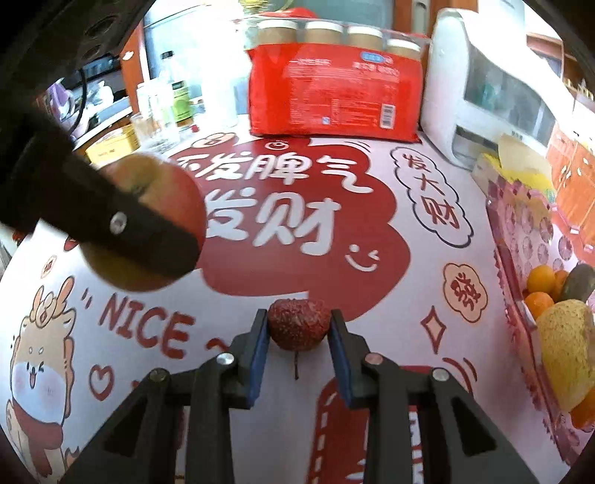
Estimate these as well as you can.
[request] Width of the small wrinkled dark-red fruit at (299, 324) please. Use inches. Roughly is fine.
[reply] Approx. 1 in
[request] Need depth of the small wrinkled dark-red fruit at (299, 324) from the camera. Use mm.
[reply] Approx. 99 mm
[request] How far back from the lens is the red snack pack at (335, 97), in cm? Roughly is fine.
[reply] Approx. 27 cm
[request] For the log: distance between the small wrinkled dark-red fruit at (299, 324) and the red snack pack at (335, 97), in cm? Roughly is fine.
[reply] Approx. 32 cm
